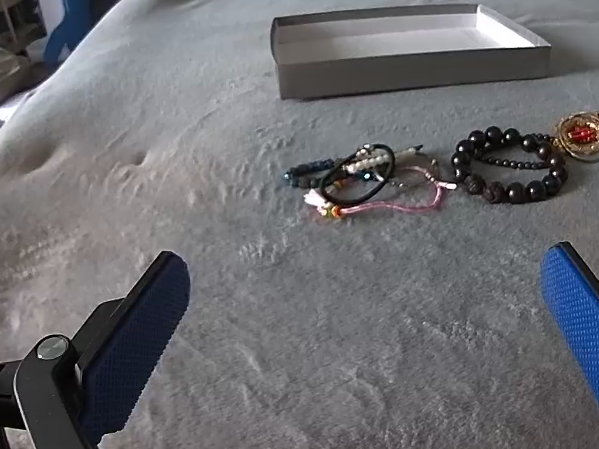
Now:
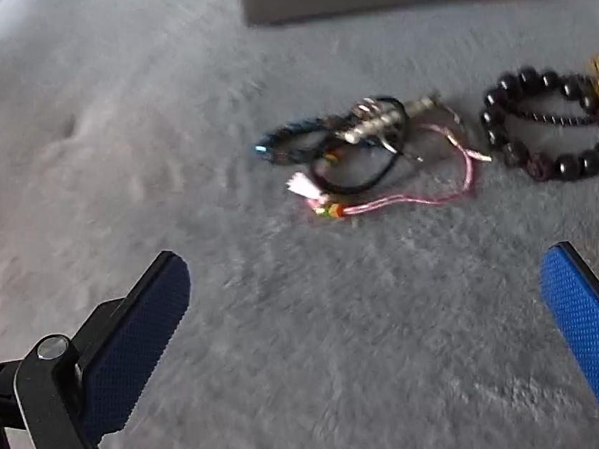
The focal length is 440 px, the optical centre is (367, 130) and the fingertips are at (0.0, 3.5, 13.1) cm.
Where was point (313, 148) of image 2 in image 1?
[324, 177]
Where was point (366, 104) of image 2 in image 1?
[365, 149]
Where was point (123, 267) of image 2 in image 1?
[176, 245]
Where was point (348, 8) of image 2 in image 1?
[362, 91]
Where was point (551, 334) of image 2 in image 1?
[489, 297]
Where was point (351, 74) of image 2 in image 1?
[359, 135]
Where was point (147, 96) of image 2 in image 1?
[201, 142]
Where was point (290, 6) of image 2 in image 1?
[316, 84]
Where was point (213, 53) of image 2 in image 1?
[256, 118]
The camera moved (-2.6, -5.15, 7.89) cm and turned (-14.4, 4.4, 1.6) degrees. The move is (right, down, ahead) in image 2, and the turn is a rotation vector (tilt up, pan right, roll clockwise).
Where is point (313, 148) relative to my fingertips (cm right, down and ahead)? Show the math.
Match in image 1: (324, 177)
Lens distortion: small
Corrected for the turn = (324, 177) rotated by (14.4, -4.4, -1.6) degrees = (289, 67)
Parallax in y = 67 - 148 = -81 px
Pixels from centre = 67 - 130 = -63 px
Depth = (focal length * move down - pixels from centre * move ahead) / parallax = (440 * (-5.15) - (-63) * 7.89) / (-81) = (-2266 - (-497.07)) / (-81) = -1768.93 / (-81) = 21.8 cm
Right of the camera = (x - centre x) * depth / focal length = (313 - 367) * 21.8 / 440 = -2.7 cm
Down from the camera = (y - centre y) * depth / focal length = (148 - 130) * 21.8 / 440 = 0.9 cm
Offset = (right, down, depth) - fingertips = (-2.7, 0.9, 21.8) - (0.0, 3.5, 13.1) = (-2.7, -2.6, 8.7) cm
Between the fingers? no
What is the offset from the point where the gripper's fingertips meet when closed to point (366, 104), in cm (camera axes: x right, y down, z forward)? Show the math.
Match in image 1: (365, 149)
Lens distortion: small
Corrected for the turn = (365, 149) rotated by (14.4, -4.4, -1.6) degrees = (330, 37)
Parallax in y = 37 - 104 = -67 px
Pixels from centre = 37 - 130 = -93 px
Depth = (focal length * move down - pixels from centre * move ahead) / parallax = (440 * (-5.15) - (-93) * 7.89) / (-67) = (-2266 - (-733.77)) / (-67) = -1532.23 / (-67) = 22.9 cm
Right of the camera = (x - centre x) * depth / focal length = (366 - 367) * 22.9 / 440 = -0.1 cm
Down from the camera = (y - centre y) * depth / focal length = (104 - 130) * 22.9 / 440 = -1.4 cm
Offset = (right, down, depth) - fingertips = (-0.1, -1.4, 22.9) - (0.0, 3.5, 13.1) = (-0.1, -4.9, 9.8) cm
Between the fingers? no
